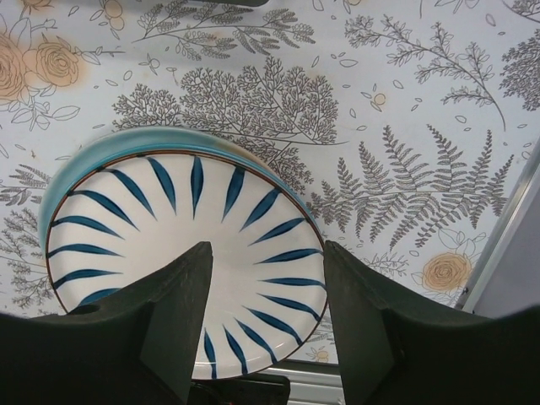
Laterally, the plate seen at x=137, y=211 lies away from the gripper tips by 8.9 cm to the left.
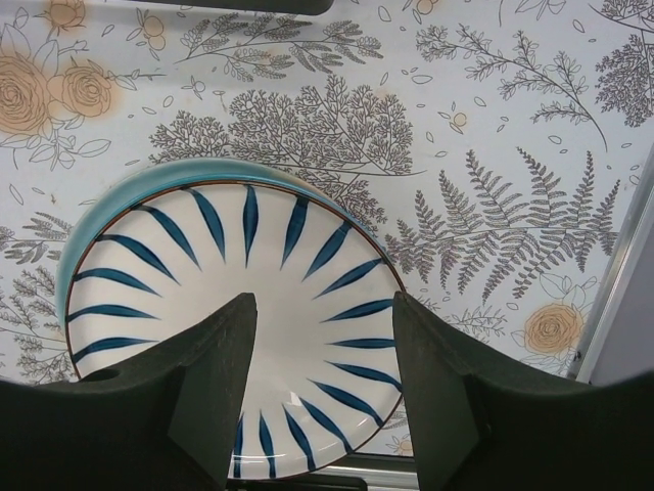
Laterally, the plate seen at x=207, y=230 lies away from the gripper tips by 6.4 cm to the left.
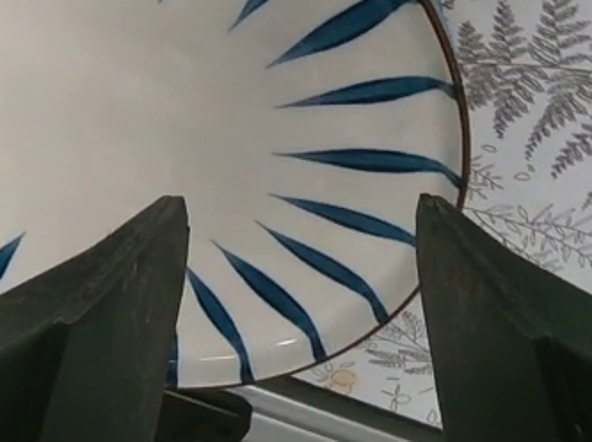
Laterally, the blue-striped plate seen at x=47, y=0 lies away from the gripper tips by 6.6 cm to the left.
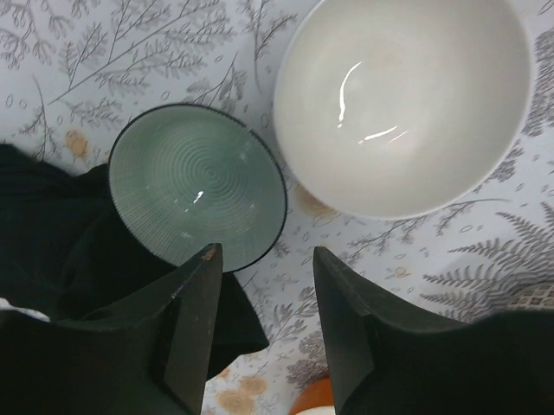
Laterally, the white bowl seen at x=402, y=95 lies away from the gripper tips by 8.5 cm to the right.
